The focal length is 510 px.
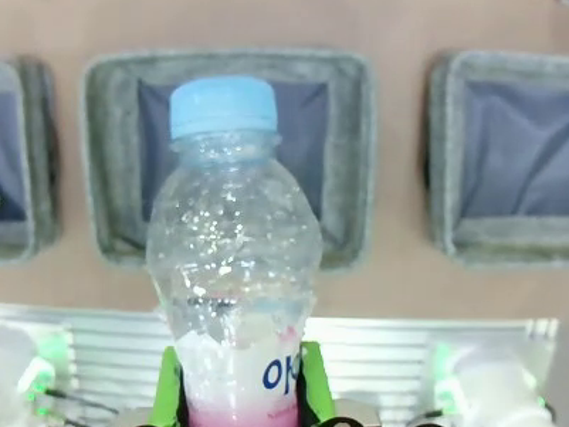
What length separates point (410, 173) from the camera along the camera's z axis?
580 millimetres

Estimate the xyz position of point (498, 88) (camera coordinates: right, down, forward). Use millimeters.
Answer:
(247, -144, 549)

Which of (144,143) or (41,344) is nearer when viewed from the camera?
(144,143)

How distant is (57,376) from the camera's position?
783mm

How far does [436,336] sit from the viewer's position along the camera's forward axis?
0.786m

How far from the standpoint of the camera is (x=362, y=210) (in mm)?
521

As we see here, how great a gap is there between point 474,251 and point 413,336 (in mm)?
280

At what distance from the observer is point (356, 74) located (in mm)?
511

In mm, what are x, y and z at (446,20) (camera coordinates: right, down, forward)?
(184, -217, 538)

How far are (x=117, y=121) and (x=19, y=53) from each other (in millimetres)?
154

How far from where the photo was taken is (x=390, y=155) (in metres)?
0.574

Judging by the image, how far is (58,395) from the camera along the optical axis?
30.02 inches

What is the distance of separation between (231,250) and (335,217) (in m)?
0.460

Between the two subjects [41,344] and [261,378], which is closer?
[261,378]

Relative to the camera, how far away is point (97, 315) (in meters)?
0.768

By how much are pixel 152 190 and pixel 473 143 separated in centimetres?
36.8

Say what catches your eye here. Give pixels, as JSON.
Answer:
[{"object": "clear plastic bottle", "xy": [233, 248]}]

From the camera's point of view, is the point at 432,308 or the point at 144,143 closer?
the point at 144,143
